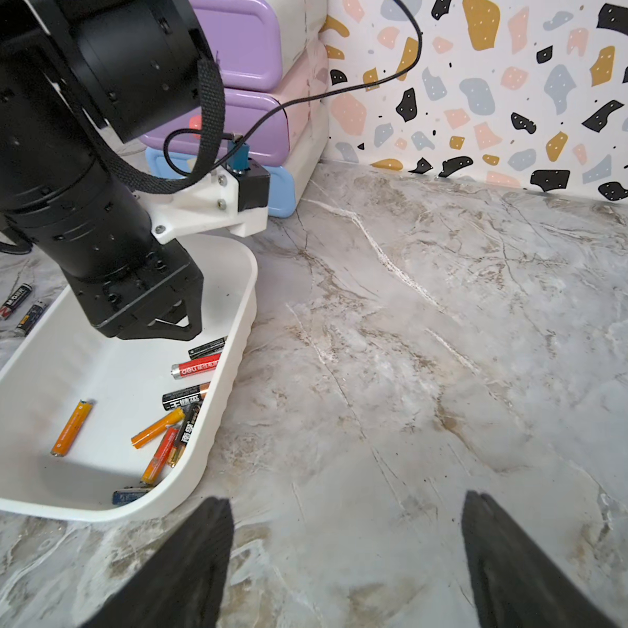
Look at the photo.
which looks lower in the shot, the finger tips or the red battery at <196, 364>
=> the finger tips
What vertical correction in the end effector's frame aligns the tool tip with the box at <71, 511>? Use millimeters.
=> 108 millimeters down
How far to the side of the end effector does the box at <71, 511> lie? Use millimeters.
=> 170 millimeters left
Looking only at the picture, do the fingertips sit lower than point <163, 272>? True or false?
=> true
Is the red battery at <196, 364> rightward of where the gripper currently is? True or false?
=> false
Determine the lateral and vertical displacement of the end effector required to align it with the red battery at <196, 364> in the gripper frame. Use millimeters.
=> 147 millimeters left / 102 millimeters down
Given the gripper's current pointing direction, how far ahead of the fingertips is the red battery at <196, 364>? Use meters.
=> 0.214 meters
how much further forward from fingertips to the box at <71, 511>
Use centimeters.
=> 7.7 centimeters
